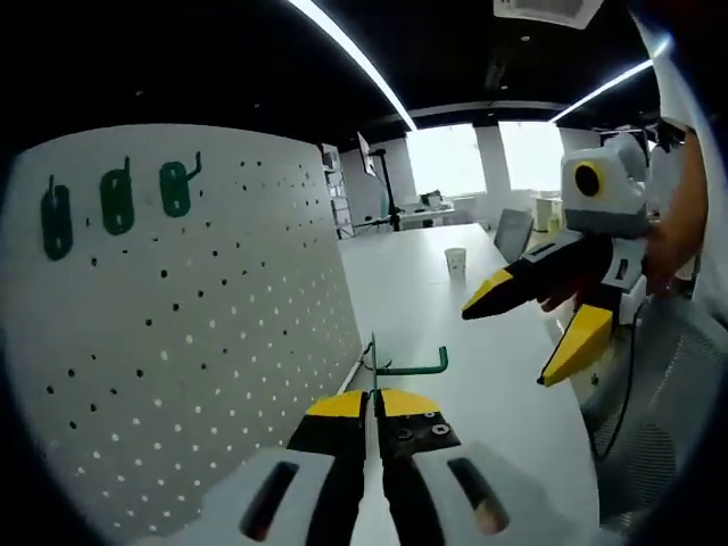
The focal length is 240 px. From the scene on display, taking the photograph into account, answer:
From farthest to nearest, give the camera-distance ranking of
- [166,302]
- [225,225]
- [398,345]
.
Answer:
[398,345], [225,225], [166,302]

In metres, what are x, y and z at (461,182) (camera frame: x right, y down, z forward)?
(2.050, -2.097, 4.724)

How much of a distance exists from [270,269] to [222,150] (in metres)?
0.129

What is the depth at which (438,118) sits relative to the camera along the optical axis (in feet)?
14.196

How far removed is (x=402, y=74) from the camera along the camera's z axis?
2715mm

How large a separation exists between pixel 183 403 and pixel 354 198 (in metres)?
5.353

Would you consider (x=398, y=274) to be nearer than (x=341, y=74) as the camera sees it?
Yes

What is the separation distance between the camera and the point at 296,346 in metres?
0.263

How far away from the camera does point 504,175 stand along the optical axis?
14.496 feet

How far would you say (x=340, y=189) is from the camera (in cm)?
441.2

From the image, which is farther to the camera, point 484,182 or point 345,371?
point 484,182

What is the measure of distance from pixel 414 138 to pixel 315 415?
5744mm

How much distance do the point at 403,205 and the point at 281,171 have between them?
3.889m

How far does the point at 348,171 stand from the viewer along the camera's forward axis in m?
5.018

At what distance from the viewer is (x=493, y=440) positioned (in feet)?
0.676

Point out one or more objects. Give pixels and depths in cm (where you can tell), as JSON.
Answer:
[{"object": "white table", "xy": [455, 319], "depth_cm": 49.4}, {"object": "white pegboard mounting plate", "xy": [193, 319], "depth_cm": 14.6}, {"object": "paper cup", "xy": [455, 262], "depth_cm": 71.0}, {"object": "green hook assembly", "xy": [407, 371]}]

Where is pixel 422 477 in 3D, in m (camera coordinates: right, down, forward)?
(0.014, 0.049, 0.043)

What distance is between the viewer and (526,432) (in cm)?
19.6
